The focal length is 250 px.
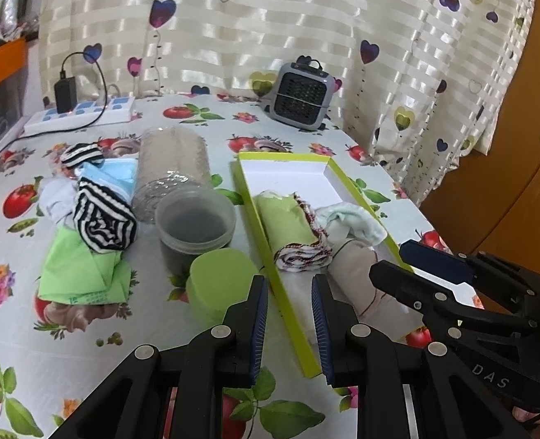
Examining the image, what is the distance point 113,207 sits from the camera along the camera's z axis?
21.7 centimetres

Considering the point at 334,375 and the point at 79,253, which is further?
the point at 79,253

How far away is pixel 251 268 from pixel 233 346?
0.344 feet

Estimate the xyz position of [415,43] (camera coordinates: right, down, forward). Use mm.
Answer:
(342, -426, 424)

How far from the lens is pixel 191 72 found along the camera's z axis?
490 mm

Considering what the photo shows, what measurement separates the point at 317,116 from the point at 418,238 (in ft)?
1.024

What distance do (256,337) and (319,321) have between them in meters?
0.026

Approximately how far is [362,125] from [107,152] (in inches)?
24.18

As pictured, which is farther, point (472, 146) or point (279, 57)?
point (472, 146)

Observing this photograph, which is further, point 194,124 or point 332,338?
point 194,124

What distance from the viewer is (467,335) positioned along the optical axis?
0.251 feet

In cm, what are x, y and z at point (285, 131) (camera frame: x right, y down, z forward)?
(2.9, -18.0, 49.5)

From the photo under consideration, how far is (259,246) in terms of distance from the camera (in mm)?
263

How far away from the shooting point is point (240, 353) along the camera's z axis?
0.240 feet

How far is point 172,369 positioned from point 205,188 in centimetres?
18.2

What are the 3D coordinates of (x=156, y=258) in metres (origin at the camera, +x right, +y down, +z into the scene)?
(-0.113, 0.039, 0.232)

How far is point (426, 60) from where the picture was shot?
508 mm

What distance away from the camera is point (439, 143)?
29.68 inches

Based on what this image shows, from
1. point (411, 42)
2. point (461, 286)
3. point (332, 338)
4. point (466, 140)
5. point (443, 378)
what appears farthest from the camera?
point (466, 140)

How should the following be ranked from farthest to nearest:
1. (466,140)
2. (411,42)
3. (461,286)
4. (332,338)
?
(466,140) > (411,42) > (461,286) > (332,338)

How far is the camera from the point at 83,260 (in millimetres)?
191

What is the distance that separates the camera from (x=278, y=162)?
1.190 ft

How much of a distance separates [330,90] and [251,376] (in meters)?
0.510
